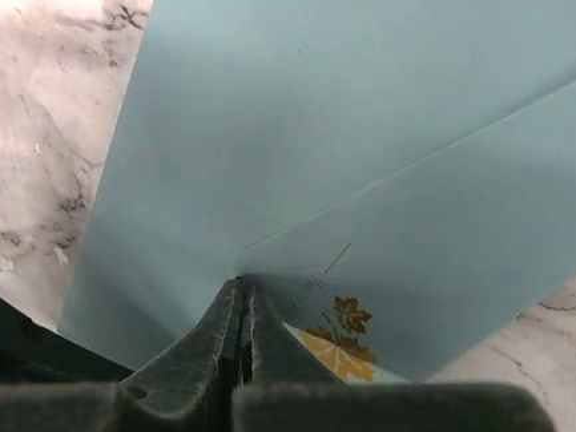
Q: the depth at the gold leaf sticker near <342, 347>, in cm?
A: 14.2
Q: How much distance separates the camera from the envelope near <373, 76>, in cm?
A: 10.8
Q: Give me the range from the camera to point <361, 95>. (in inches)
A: 4.4
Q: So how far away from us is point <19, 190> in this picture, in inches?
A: 7.5
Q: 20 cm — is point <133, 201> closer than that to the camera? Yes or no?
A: yes
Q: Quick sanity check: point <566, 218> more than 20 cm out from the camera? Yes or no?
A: no
